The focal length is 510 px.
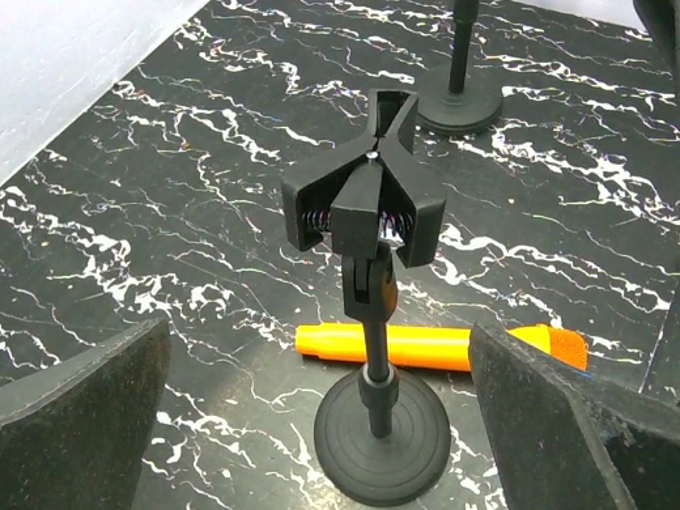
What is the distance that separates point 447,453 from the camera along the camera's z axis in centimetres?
39.8

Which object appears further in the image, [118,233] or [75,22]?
[75,22]

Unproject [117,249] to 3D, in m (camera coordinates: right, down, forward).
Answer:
(-0.239, -0.006, 0.541)

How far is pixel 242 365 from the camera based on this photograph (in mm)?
457

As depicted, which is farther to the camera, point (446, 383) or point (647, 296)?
point (647, 296)

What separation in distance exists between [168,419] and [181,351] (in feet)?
0.208

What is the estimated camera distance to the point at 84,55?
646mm

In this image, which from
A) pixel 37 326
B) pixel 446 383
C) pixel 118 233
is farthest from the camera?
pixel 118 233

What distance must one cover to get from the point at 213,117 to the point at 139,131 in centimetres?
9.6

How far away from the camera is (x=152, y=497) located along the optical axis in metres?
0.401

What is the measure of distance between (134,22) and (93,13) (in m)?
0.064

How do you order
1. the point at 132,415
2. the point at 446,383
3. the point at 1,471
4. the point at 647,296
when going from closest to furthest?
the point at 1,471 → the point at 132,415 → the point at 446,383 → the point at 647,296

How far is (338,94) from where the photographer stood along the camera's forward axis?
0.642 metres

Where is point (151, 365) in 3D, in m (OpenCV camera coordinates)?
(-0.050, 0.029, 0.132)

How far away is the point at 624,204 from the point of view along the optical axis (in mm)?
518

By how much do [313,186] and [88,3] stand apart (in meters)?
0.628

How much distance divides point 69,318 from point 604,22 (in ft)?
2.398

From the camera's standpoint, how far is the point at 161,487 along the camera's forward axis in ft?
1.328

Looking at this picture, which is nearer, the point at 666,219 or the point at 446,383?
the point at 446,383

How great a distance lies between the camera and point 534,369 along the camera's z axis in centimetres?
10.6

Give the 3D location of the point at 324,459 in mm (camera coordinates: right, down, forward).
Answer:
(-12, 163, 402)

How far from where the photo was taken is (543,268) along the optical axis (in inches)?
19.13

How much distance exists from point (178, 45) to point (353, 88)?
275 mm
